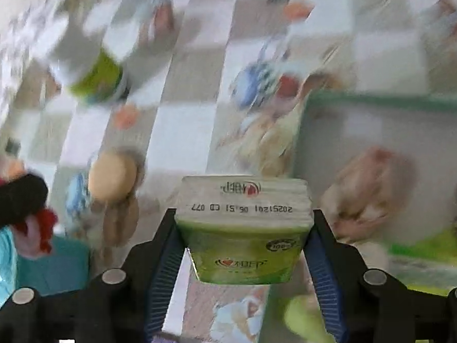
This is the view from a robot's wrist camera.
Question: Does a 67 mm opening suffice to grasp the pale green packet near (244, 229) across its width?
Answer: yes

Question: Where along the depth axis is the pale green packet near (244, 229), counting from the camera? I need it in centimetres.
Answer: 10.4

